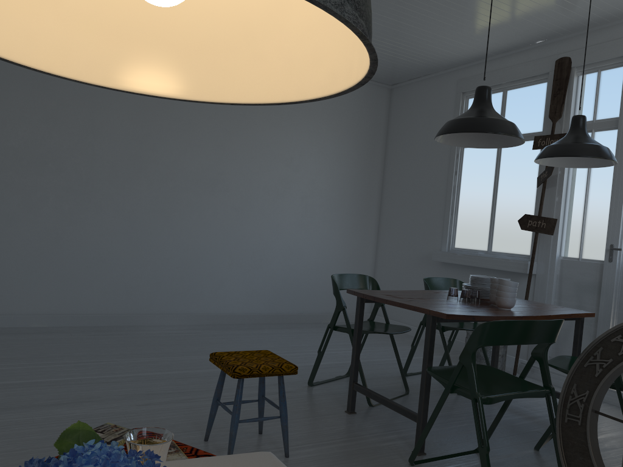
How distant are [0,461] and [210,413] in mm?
1124

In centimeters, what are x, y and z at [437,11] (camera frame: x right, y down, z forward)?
(127, -235, 547)

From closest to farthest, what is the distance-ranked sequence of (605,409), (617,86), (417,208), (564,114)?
(605,409) < (617,86) < (564,114) < (417,208)

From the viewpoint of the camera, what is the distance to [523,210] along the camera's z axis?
6.18 m

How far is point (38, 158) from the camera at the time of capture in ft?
19.5

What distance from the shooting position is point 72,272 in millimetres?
6216

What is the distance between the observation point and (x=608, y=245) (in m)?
5.23

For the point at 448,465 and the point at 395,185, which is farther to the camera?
the point at 395,185

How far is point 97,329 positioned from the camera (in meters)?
6.19

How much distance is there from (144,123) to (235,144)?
119 centimetres

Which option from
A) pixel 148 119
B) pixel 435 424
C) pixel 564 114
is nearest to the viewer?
pixel 435 424

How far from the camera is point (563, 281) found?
5678mm

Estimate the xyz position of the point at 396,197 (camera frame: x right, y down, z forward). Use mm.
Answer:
(1276, -677, 8051)

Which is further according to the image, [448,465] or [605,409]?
[605,409]

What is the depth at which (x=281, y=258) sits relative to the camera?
298 inches

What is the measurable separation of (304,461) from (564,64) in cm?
492

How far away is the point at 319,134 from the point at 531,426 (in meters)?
4.92

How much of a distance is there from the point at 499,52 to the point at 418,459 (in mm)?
5049

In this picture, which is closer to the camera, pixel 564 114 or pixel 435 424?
pixel 435 424

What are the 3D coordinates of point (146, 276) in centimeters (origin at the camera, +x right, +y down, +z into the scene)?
(-203, 42, 664)

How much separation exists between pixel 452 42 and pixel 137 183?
409 cm

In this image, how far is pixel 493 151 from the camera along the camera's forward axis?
6.61 m

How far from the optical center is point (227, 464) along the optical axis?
1.46 meters
